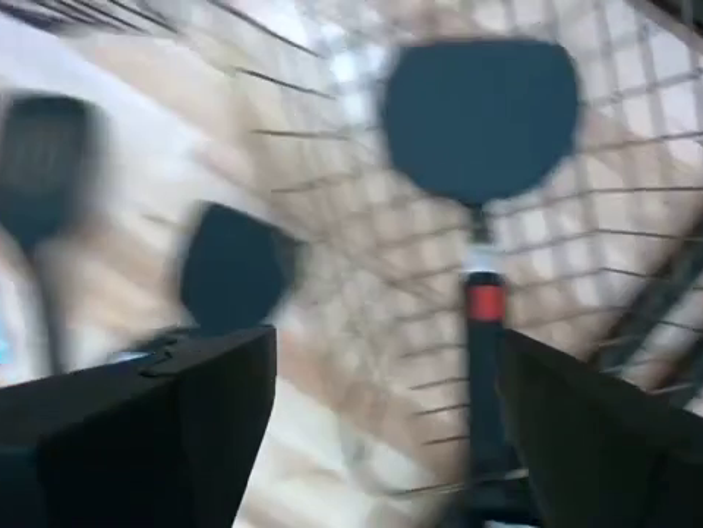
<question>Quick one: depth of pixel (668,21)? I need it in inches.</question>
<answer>I'd say 12.4 inches.</answer>
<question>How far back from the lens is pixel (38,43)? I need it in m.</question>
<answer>Around 0.333 metres.</answer>
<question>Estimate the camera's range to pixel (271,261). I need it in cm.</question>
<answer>I'd say 34.6 centimetres.</answer>
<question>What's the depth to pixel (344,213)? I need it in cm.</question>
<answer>Around 34.7 centimetres.</answer>
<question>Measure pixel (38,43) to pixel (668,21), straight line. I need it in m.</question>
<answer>Just about 0.433 metres.</answer>
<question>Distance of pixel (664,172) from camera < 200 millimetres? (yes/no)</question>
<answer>no</answer>
